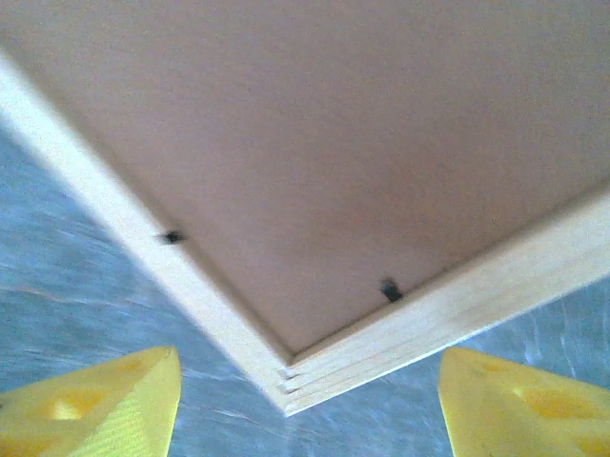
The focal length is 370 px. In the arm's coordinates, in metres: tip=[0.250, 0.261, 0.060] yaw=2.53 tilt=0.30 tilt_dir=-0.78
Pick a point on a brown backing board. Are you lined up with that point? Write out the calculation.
Brown backing board: pixel (334, 148)
Going straight down, the gripper lands at: (348, 272)
Offset right in the picture ≈ -0.006 m
Offset up in the picture ≈ 0.046 m
Picture right, in the arm's axes = (cos(yaw), sin(yaw)) = (cos(2.53), sin(2.53)) = (-0.819, 0.574)
Picture up, in the arm's axes = (-sin(yaw), cos(yaw)) = (-0.574, -0.819)
Move = offset right · picture right + offset up · picture up = -0.006 · (-0.819, 0.574) + 0.046 · (-0.574, -0.819) = (-0.021, -0.041) m
New position = tip + move = (0.250, 0.261) + (-0.021, -0.041) = (0.229, 0.220) m
Length of the move = √((-0.021)² + (-0.041)²) = 0.046 m
Lined up (within 0.02 m)? 0.046 ≥ 0.02, so no
